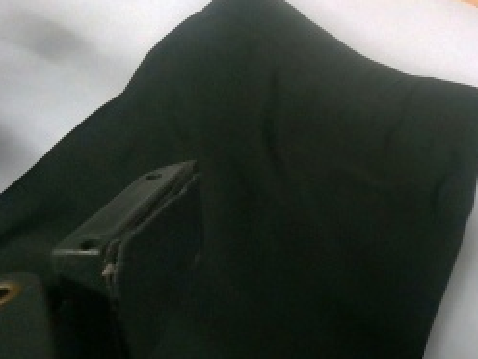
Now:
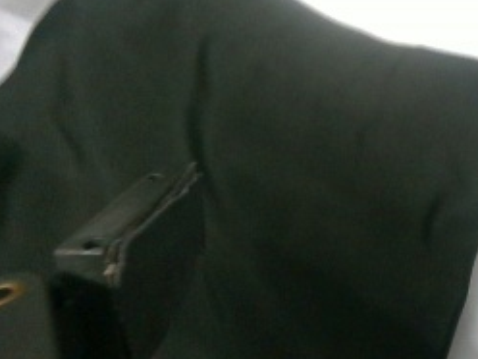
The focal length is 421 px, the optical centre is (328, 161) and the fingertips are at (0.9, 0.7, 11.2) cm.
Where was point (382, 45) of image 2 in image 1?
[404, 76]
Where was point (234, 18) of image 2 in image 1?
[298, 56]
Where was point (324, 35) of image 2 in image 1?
[363, 68]
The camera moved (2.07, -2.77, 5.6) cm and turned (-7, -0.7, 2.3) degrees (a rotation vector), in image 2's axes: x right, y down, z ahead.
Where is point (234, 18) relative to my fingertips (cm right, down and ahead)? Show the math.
In image 1: (298, 56)
Lens distortion: small
Without the rotation = (298, 56) rotated by (7, 0.7, -2.3) degrees = (297, 1)
Parallax in x = 297 - 234 = 63 px
Pixels from centre = 297 - 328 = -31 px
Depth = (focal length × move right - pixels from centre × move ahead) / parallax = (421 × 2.07 - (-31) × 5.6) / 63 = (871.47 - (-173.6)) / 63 = 1045.07 / 63 = 16.6 cm
Right of the camera = (x - centre x) × depth / focal length = (234 - 328) × 16.6 / 421 = -3.7 cm
Down from the camera = (y - centre y) × depth / focal length = (18 - 161) × 16.6 / 421 = -5.6 cm
From the fingertips = (right, down, depth) - fingertips = (-3.7, -5.6, 16.6) - (0.9, 0.7, 11.2) = (-4.6, -6.3, 5.4) cm
Would the fingertips close on that exact spot? no
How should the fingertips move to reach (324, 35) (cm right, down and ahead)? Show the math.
In image 1: (363, 68)
Lens distortion: small
Without the rotation = (363, 68) rotated by (7, 0.7, -2.3) degrees = (365, 11)
Parallax in x = 365 - 324 = 41 px
Pixels from centre = 365 - 328 = 37 px
Depth = (focal length × move right - pixels from centre × move ahead) / parallax = (421 × 2.07 - 37 × 5.6) / 41 = (871.47 - 207.2) / 41 = 664.27 / 41 = 16.2 cm
Right of the camera = (x - centre x) × depth / focal length = (324 - 328) × 16.2 / 421 = -0.2 cm
Down from the camera = (y - centre y) × depth / focal length = (35 - 161) × 16.2 / 421 = -4.8 cm
From the fingertips = (right, down, depth) - fingertips = (-0.2, -4.8, 16.2) - (0.9, 0.7, 11.2) = (-1.1, -5.5, 5.0) cm
Would the fingertips close on that exact spot? no
